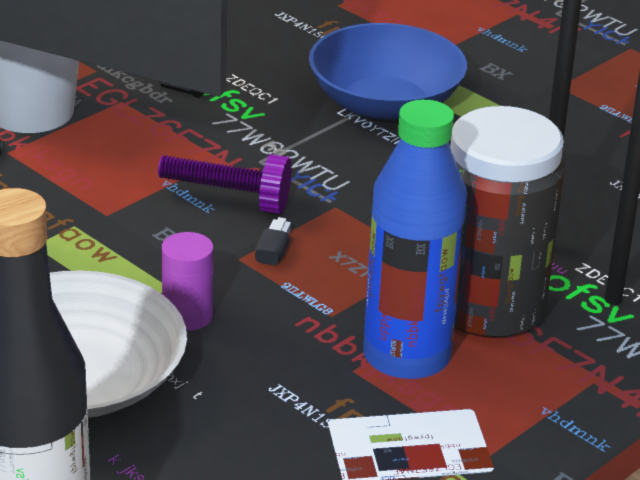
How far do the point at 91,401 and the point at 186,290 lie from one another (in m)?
0.09

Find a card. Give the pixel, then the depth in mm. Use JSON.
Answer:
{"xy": [410, 445], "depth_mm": 1084}

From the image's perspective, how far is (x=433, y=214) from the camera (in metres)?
1.07

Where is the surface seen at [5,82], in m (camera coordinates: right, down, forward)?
(-0.217, -0.109, 1.319)

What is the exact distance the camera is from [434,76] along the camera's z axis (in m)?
1.41

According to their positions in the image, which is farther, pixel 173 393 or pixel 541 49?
pixel 541 49

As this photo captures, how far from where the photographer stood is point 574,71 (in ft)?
4.76

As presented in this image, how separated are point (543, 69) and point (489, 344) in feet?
1.15

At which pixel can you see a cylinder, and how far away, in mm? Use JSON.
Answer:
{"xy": [189, 277], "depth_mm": 1143}

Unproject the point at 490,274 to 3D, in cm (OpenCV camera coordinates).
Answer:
(10.1, 2.1, 113.8)

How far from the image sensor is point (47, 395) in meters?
0.89

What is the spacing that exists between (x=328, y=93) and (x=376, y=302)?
28.5 centimetres

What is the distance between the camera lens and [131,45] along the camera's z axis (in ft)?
3.71

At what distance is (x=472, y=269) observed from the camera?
3.739 feet

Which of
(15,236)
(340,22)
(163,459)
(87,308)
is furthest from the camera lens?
(340,22)

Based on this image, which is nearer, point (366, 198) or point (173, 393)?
point (173, 393)

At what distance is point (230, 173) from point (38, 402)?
408mm

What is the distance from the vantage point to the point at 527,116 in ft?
3.74

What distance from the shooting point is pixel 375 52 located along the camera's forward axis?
1428mm
